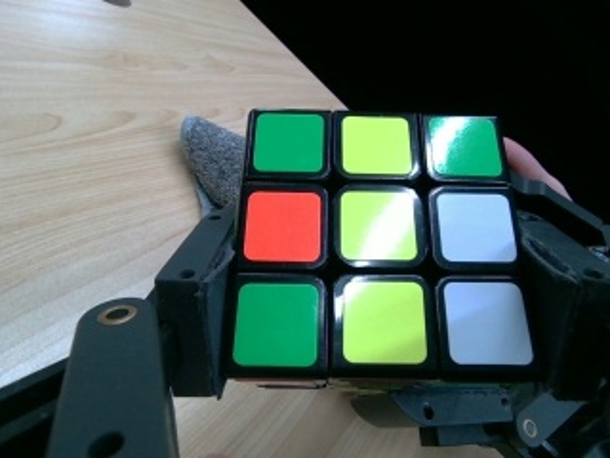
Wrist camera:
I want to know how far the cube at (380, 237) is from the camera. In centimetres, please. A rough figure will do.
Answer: Roughly 9 cm.
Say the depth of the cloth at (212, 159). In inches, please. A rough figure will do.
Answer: It's 10 in away.
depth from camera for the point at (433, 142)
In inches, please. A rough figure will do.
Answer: Somewhere near 4 in.
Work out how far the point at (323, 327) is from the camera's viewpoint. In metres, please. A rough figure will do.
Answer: Looks like 0.08 m.
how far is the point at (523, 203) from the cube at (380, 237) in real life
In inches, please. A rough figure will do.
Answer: Just about 4 in.
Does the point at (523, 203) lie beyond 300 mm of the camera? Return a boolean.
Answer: False
